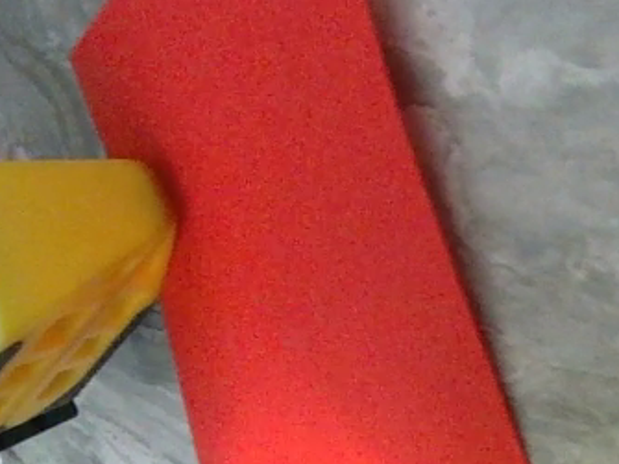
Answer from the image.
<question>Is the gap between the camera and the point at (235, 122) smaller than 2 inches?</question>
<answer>no</answer>
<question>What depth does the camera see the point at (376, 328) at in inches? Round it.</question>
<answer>4</answer>
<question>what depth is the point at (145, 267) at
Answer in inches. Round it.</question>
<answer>6</answer>
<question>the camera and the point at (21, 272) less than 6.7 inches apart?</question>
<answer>yes</answer>
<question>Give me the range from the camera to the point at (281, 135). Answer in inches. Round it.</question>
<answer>4</answer>
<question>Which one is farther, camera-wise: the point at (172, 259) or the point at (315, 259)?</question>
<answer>point at (172, 259)</answer>
